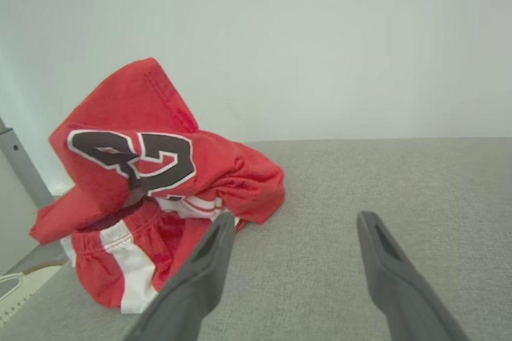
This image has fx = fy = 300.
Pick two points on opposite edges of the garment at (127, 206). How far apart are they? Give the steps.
True size ≈ 15.8 cm
Endpoints: (72, 262), (203, 131)
Apparent size = √((203 − 72)² + (262 − 131)²) = 185 px
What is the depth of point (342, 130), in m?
0.655
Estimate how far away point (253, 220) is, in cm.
30.0
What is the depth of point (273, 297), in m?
0.235
